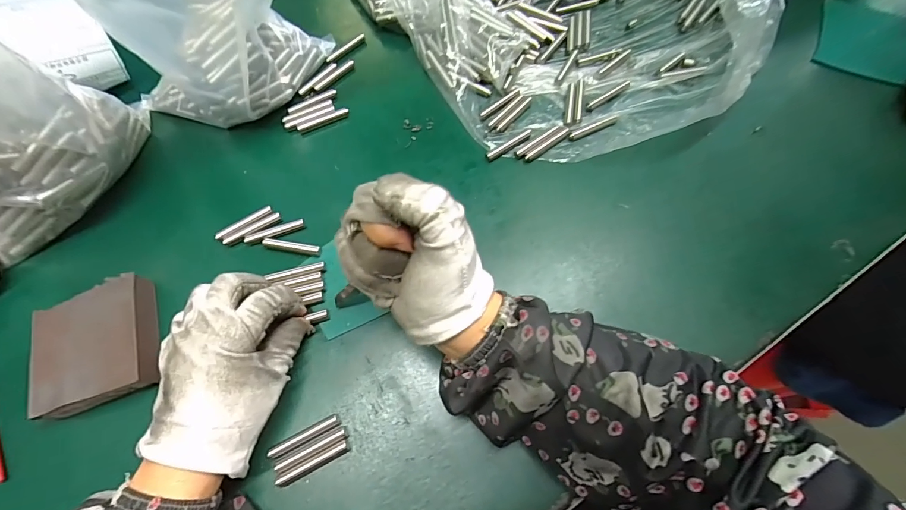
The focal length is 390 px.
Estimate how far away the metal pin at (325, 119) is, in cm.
36.4
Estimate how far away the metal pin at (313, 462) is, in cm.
25.3
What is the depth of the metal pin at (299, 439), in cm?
26.0
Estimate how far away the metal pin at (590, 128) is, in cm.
35.2
